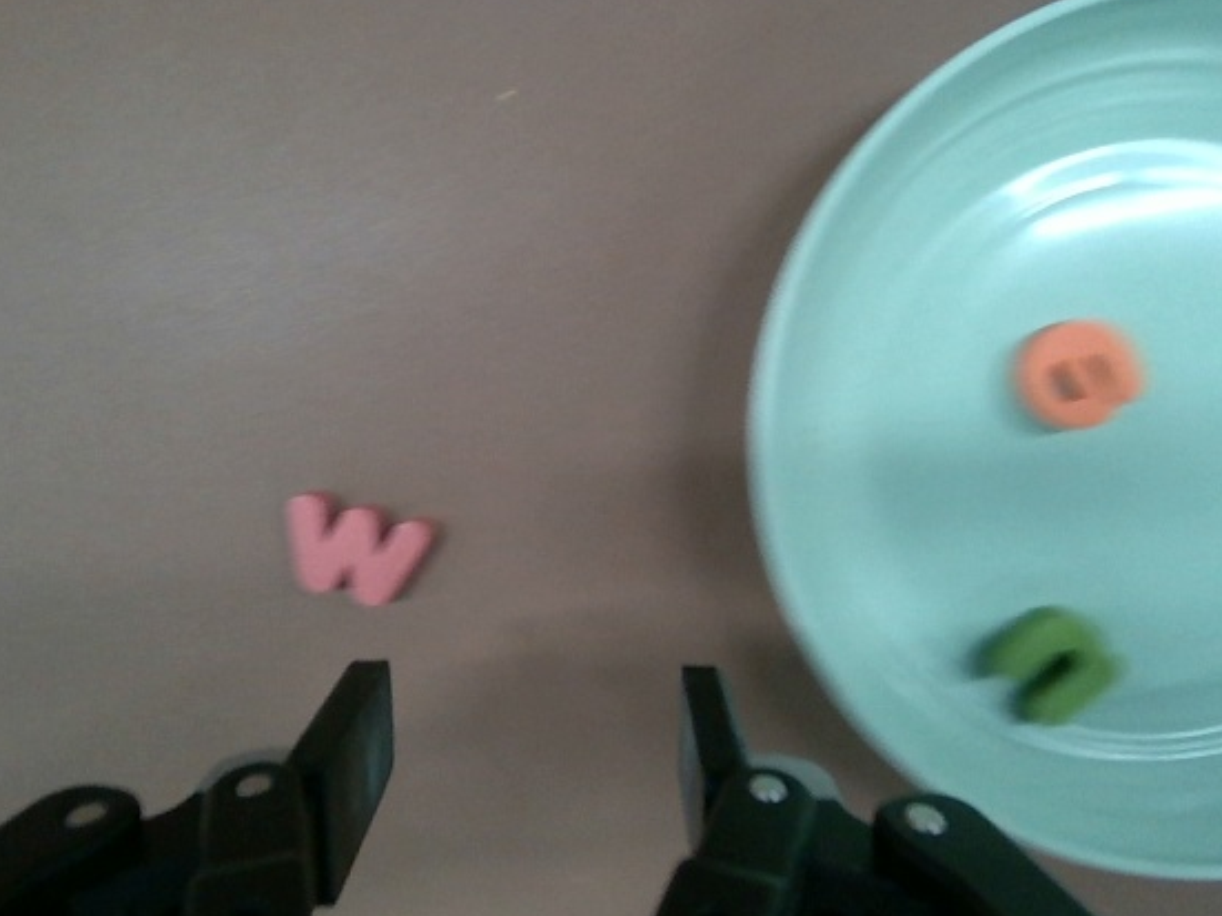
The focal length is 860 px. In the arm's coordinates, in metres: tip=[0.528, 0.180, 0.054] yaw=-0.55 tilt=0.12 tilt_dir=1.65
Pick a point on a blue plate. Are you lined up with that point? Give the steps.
Blue plate: pixel (1094, 163)
Where the gripper would land: (566, 625)
Error right in the picture ≈ 0.127 m
Error up in the picture ≈ 0.112 m
Picture right, in the arm's axes = (cos(yaw), sin(yaw)) = (cos(-0.55), sin(-0.55)) = (0.853, -0.523)
Picture up, in the arm's axes = (-sin(yaw), cos(yaw)) = (0.523, 0.853)
Move = error right × picture right + error up × picture up = 0.127 × (0.853, -0.523) + 0.112 × (0.523, 0.853) = (0.167, 0.029) m
Goal = tip + move = (0.528, 0.180) + (0.167, 0.029) = (0.695, 0.209) m
Distance to move = √(0.167² + 0.029²) = 0.169 m
Lined up (within 0.02 m)? 0.169 ≥ 0.02, so no
